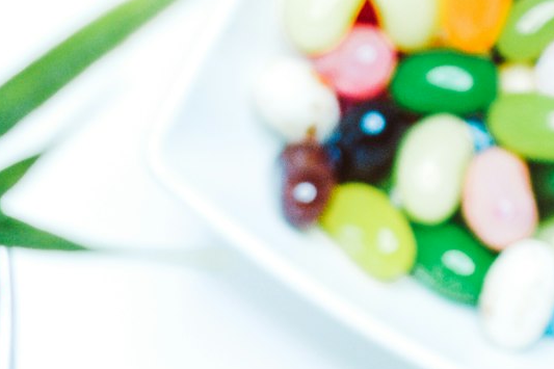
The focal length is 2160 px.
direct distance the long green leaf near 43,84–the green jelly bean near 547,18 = 13.2 centimetres
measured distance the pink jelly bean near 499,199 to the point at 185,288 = 4.8 centimetres
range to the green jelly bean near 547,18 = 32.5 centimetres
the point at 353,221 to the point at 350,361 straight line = 2.2 centimetres
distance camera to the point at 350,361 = 30.9 centimetres
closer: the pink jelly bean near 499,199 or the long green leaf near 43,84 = the long green leaf
